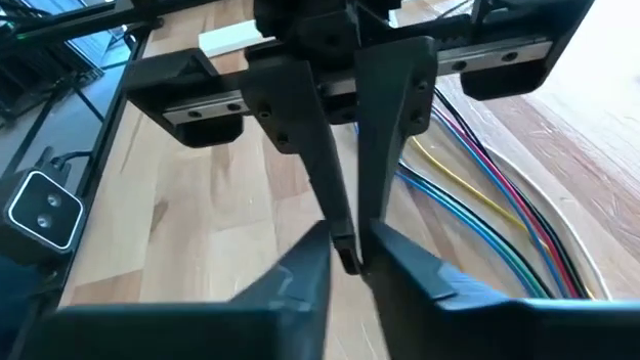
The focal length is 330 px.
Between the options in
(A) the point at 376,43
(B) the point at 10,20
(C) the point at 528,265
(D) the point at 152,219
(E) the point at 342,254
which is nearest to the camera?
(E) the point at 342,254

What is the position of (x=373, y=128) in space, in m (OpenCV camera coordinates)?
(0.019, -0.019, 0.121)

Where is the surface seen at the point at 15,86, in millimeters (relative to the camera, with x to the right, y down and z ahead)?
(-1921, -592, 2092)

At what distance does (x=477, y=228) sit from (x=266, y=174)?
0.480ft

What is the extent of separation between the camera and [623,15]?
1.010 feet

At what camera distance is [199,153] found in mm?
278

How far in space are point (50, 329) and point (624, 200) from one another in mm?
252

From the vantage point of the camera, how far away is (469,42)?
0.439 feet

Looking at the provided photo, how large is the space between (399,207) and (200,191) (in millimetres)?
145

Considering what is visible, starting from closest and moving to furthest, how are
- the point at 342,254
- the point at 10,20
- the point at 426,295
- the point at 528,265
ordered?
the point at 426,295 → the point at 342,254 → the point at 528,265 → the point at 10,20

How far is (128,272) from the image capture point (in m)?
0.211

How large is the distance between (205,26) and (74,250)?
0.357m

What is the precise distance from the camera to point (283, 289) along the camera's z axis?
0.201 feet

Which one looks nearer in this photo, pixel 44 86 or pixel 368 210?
pixel 368 210

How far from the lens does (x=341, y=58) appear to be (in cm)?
13.8

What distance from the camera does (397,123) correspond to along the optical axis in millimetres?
122

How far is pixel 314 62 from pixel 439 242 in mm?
121

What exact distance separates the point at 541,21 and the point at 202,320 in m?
0.156

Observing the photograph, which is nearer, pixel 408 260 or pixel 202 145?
pixel 408 260

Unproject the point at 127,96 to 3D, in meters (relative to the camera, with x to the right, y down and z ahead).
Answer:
(-0.080, -0.035, 0.138)

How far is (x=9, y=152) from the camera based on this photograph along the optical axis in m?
1.781

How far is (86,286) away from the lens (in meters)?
0.209
